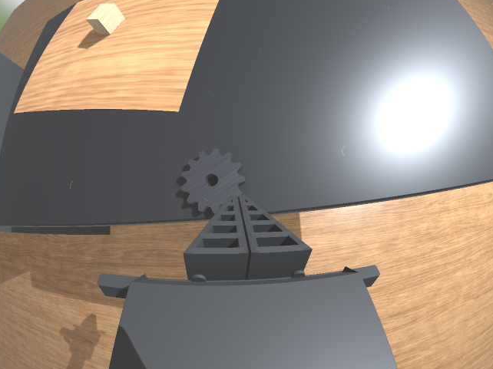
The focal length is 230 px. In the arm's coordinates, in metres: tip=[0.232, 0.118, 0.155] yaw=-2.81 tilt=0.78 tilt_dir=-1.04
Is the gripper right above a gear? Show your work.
Gear: at (210, 169)
Going straight down, the gripper lands at: (247, 214)
Offset right in the image ≈ -0.031 m
Offset up in the image ≈ 0.039 m
Image right, in the arm's axes = (cos(yaw), sin(yaw)) = (cos(-2.81), sin(-2.81)) = (-0.946, -0.326)
Image up, in the arm's axes = (-sin(yaw), cos(yaw)) = (0.326, -0.946)
Move = offset right × image right + offset up × image up = -0.031 × (-0.946, -0.326) + 0.039 × (0.326, -0.946) = (0.042, -0.027) m
New position = tip + move = (0.232, 0.118) + (0.042, -0.027) = (0.274, 0.091) m
Length of the move = √(0.042² + (-0.027)²) = 0.050 m
Lined up (within 0.02 m)? 0.050 ≥ 0.02, so no
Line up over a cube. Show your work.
Cube: at (106, 18)
Going straight down, the gripper lands at: (247, 214)
Offset right in the image ≈ -0.192 m
Offset up in the image ≈ 0.289 m
Image right, in the arm's axes = (cos(yaw), sin(yaw)) = (cos(-2.81), sin(-2.81)) = (-0.946, -0.326)
Image up, in the arm's axes = (-sin(yaw), cos(yaw)) = (0.326, -0.946)
Move = offset right × image right + offset up × image up = -0.192 × (-0.946, -0.326) + 0.289 × (0.326, -0.946) = (0.276, -0.211) m
New position = tip + move = (0.232, 0.118) + (0.276, -0.211) = (0.508, -0.093) m
Length of the move = √(0.276² + (-0.211)²) = 0.347 m
Lined up already (within 0.02 m)? 0.347 ≥ 0.02, so no
